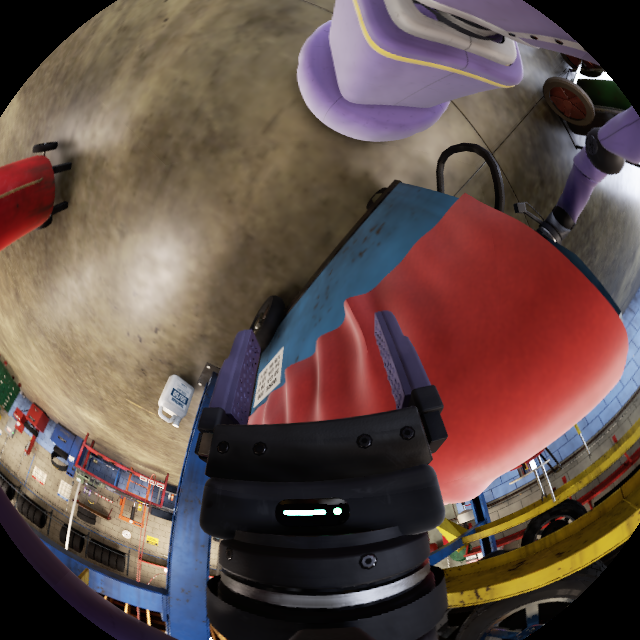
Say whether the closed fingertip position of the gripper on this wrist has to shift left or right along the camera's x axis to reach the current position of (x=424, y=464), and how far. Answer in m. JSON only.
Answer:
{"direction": "right", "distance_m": 0.032}

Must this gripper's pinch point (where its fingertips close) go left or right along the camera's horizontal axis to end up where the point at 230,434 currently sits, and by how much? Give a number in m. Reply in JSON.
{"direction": "left", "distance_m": 0.026}

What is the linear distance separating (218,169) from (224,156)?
0.163ft

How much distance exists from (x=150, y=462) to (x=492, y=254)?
5269 mm

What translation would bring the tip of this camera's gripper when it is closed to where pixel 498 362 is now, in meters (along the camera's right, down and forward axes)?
(0.160, 0.031, 0.025)

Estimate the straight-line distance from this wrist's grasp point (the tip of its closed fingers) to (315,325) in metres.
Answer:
0.396

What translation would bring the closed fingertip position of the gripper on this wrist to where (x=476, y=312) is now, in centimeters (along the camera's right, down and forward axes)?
(16.2, -1.4, 6.4)

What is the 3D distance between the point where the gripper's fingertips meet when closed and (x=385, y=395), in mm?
159

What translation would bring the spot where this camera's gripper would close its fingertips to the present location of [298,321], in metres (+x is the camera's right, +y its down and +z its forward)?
(-0.057, -0.002, 0.508)

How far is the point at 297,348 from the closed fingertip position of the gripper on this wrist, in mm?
429

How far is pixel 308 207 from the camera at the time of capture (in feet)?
2.316

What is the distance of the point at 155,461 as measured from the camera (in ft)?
9.209

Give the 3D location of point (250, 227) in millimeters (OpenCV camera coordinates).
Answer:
(-245, -326, 736)

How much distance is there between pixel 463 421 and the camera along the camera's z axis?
16.6 cm

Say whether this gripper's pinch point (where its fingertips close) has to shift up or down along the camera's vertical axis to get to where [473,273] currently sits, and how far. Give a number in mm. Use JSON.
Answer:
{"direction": "up", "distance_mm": 59}

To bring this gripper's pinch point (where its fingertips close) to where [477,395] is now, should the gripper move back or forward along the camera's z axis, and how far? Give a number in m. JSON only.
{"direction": "forward", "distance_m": 0.032}

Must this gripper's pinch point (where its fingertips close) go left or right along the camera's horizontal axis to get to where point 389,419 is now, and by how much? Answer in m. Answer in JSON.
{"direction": "right", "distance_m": 0.024}

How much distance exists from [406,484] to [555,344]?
187 millimetres

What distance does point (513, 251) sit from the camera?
0.564 ft

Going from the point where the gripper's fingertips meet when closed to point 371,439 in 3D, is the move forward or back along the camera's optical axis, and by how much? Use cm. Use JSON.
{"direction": "back", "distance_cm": 7.1}
